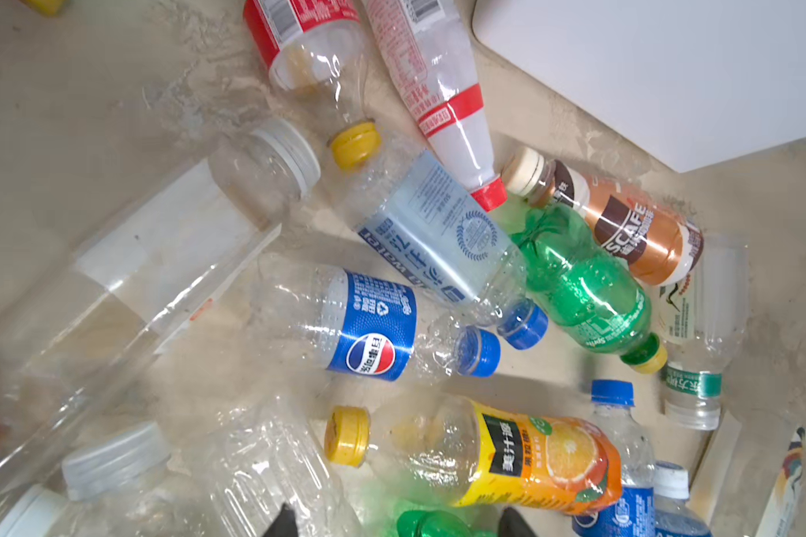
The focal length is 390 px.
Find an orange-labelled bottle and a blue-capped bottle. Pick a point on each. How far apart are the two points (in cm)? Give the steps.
Orange-labelled bottle: pixel (640, 231), depth ≈ 28.8 cm
Blue-capped bottle: pixel (336, 319), depth ≈ 19.6 cm
Gap in the image plane ≈ 21.9 cm
Depth gap = 28.8 − 19.6 = 9.2 cm
Distance = √(gap in the image plane² + depth gap²) = √(21.9² + 9.2²) = 23.8 cm
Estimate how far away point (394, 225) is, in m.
0.22
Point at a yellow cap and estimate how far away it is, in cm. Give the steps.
Pixel: (347, 427)
Edges: (326, 431), (368, 439)
Size in pixels = √((368 − 326)² + (439 − 431)²) = 43 px
Actual size ≈ 2.4 cm
Distance = focal length × actual size / size in pixels = 390 × 2.4 / 43 = 21.8 cm
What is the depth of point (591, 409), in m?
0.34
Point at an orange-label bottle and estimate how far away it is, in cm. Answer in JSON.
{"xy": [547, 458], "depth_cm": 24.5}
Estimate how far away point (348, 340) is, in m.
0.20
